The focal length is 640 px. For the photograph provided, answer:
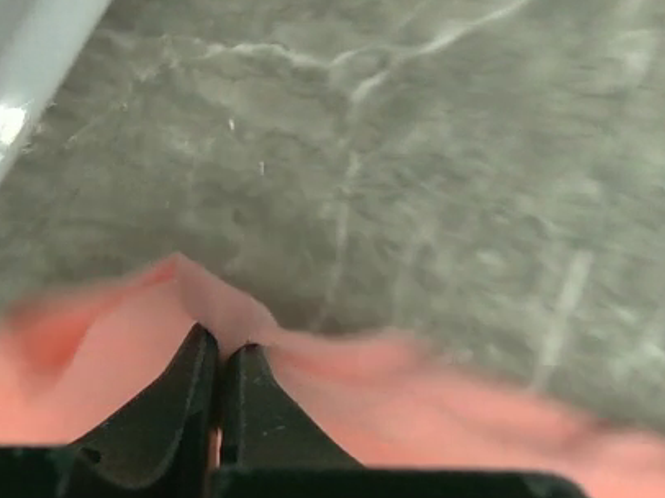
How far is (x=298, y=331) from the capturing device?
275 millimetres

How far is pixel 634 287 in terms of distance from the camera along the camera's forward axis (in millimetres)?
342

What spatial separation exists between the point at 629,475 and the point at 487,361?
10.9 cm

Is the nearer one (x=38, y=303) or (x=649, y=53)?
(x=38, y=303)

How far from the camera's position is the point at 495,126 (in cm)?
30.0

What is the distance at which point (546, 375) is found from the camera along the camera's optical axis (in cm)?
32.8

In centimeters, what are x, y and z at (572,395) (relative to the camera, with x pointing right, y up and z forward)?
(11.9, -7.4, 33.6)

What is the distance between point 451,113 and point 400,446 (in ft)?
0.488

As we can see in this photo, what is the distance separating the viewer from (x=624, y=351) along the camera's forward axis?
34.5 cm

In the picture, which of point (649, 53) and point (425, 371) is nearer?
point (425, 371)

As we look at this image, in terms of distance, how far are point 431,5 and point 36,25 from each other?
0.190 m

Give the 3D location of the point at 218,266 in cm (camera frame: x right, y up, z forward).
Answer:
(-4.7, -0.7, 25.9)

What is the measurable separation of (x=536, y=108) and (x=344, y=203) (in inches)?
4.07

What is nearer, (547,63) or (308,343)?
(308,343)

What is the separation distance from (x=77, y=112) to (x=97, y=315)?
3.03 inches

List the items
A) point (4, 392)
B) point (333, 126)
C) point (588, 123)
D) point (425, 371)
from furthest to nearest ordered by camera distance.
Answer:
1. point (588, 123)
2. point (425, 371)
3. point (333, 126)
4. point (4, 392)

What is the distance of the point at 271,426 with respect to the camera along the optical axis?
87mm

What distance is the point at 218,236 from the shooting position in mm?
257

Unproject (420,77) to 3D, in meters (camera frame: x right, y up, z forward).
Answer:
(0.037, 0.073, 0.283)

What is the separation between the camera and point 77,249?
0.776ft

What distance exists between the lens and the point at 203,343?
0.127m

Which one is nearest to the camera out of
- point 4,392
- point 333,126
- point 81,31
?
point 81,31

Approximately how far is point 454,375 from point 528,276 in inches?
2.34
